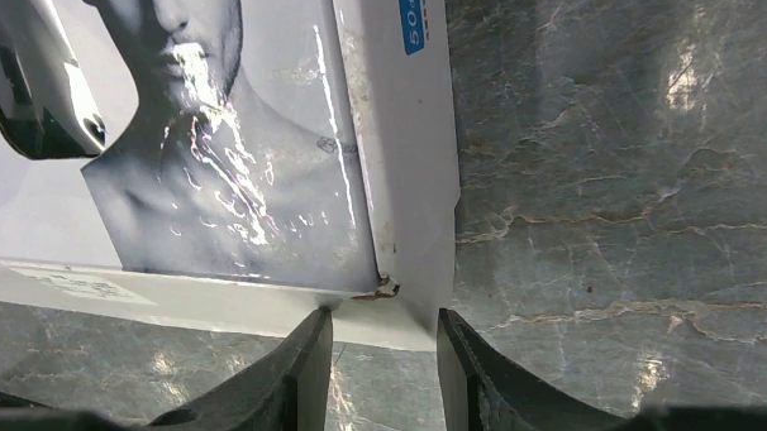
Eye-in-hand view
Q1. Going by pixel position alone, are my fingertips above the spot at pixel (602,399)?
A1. yes

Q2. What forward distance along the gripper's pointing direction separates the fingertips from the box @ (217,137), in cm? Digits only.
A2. 1.7

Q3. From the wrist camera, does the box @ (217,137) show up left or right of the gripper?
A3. left

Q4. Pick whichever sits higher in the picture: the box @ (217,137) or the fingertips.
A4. the box @ (217,137)

